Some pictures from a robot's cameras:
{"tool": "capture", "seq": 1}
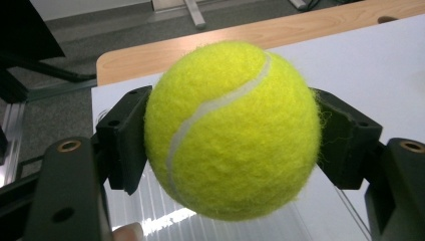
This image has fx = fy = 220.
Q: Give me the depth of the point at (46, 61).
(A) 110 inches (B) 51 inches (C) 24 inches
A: B
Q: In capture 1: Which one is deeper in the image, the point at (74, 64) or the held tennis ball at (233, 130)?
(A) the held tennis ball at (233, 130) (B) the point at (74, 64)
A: B
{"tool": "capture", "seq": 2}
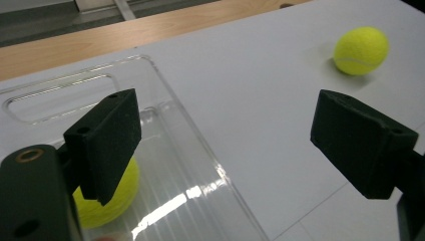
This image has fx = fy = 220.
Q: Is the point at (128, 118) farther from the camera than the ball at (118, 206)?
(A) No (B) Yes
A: A
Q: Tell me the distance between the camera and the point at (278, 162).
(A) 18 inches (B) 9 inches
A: B
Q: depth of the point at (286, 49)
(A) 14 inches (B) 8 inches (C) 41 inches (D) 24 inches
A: A
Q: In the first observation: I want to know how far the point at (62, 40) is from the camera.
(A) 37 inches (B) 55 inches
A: B
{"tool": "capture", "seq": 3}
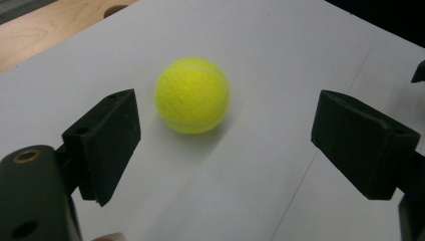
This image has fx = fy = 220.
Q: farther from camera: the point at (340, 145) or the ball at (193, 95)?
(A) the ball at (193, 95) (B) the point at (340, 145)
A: A
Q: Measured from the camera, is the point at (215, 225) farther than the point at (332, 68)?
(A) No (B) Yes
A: A
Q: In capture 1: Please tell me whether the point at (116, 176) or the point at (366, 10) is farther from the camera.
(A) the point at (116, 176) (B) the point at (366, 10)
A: B
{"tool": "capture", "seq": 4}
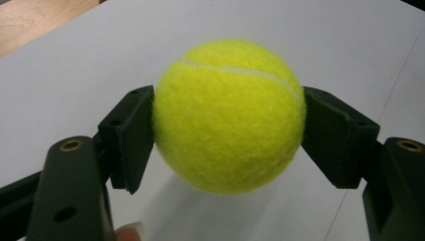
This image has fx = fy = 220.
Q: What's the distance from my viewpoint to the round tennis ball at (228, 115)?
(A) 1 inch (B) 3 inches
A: B
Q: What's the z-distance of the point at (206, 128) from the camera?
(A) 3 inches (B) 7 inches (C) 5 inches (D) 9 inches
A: A
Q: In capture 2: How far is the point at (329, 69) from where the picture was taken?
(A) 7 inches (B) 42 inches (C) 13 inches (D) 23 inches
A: C
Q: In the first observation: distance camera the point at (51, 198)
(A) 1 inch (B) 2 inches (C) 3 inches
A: B
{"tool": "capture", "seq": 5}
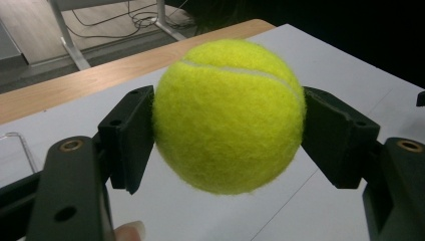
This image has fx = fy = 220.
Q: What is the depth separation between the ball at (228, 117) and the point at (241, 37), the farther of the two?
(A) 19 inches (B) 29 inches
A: A
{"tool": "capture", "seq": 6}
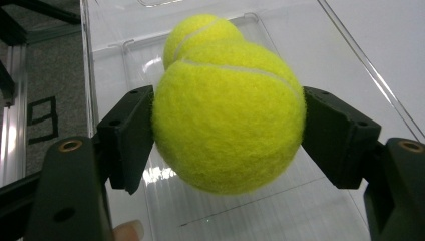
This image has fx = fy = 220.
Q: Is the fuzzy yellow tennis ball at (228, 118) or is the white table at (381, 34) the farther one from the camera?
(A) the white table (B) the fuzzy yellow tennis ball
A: A
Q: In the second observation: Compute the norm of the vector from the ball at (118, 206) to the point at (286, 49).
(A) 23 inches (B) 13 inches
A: B
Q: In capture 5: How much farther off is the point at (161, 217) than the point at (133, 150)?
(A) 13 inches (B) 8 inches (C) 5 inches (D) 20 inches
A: C
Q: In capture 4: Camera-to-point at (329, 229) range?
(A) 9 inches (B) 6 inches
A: B
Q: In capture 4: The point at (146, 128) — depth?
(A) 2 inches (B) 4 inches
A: B
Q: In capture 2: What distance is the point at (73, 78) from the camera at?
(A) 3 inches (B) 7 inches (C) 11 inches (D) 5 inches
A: B
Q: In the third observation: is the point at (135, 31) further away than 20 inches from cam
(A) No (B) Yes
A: A
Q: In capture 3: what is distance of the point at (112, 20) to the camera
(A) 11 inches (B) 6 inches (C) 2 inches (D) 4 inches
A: A
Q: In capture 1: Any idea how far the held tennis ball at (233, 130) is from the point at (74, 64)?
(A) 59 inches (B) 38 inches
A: A
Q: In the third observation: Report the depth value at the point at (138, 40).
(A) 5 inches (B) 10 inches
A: B
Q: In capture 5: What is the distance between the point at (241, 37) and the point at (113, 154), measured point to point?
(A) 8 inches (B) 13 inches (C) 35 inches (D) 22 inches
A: D
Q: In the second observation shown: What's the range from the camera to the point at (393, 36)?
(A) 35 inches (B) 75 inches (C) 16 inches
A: C
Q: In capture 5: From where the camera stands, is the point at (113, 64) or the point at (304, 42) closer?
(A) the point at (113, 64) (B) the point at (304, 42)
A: A
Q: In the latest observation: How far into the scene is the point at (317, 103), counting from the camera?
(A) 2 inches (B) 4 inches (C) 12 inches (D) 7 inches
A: B
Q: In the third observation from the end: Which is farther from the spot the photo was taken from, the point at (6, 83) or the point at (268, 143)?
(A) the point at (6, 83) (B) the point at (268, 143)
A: A
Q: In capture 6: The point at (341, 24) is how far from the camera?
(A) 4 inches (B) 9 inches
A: B
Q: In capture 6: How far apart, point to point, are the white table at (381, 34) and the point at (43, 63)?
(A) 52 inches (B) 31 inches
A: A
